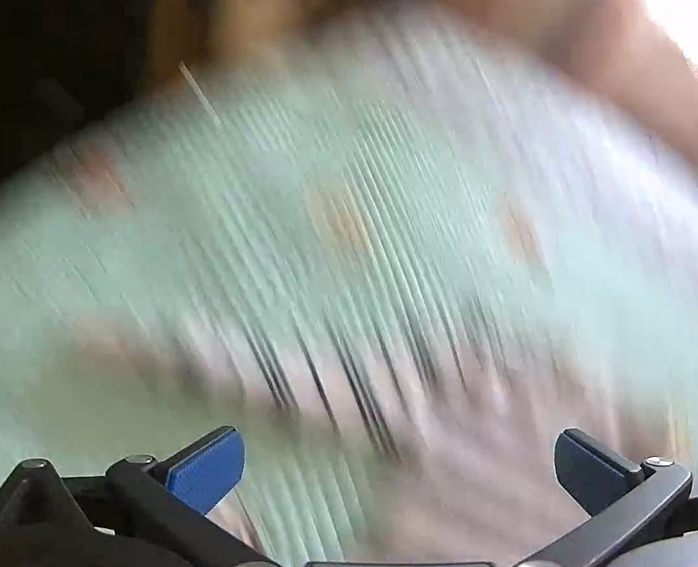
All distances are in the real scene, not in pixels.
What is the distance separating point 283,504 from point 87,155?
56.6cm

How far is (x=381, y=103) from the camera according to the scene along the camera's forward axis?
946 mm

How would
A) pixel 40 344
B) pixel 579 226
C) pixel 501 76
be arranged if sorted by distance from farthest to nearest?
1. pixel 501 76
2. pixel 579 226
3. pixel 40 344

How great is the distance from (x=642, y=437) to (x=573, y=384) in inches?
5.14

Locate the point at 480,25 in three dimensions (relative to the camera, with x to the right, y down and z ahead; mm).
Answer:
(558, -1178, 1909)

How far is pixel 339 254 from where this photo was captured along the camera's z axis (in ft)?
2.077

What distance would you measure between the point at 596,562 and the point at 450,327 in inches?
21.59

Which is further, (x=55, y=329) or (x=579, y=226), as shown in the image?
(x=579, y=226)

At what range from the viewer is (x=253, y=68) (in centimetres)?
92.0

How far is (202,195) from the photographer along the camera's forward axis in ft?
2.101

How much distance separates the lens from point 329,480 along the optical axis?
439 mm

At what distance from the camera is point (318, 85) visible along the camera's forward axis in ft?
3.042

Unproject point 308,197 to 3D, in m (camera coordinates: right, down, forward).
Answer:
(-0.060, -0.125, 0.693)

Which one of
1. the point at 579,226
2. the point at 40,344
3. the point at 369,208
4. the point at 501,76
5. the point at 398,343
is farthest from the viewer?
the point at 501,76

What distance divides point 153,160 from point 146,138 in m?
0.061

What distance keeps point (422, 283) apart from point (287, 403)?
0.839 ft

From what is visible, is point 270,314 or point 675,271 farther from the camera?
point 675,271

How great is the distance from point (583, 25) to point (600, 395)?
190.6 cm

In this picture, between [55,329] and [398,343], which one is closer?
[55,329]

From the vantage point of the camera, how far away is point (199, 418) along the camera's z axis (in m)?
0.446

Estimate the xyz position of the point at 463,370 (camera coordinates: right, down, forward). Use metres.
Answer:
(0.134, 0.102, 0.553)

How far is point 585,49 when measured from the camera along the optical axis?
183.7 centimetres

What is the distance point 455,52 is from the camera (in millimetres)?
1319
